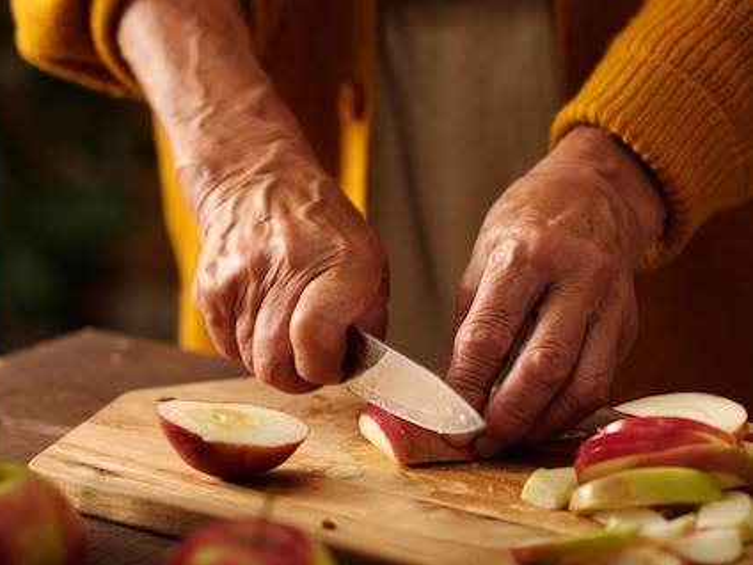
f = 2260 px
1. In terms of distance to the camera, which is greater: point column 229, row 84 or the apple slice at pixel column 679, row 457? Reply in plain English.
Point column 229, row 84 is more distant.
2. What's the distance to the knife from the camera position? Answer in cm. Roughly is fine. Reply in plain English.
It's about 106 cm away.
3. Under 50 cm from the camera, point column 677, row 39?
no
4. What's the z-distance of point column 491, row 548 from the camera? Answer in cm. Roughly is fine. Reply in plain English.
Roughly 96 cm from the viewpoint.
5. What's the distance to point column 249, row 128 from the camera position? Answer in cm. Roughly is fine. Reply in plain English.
About 118 cm.
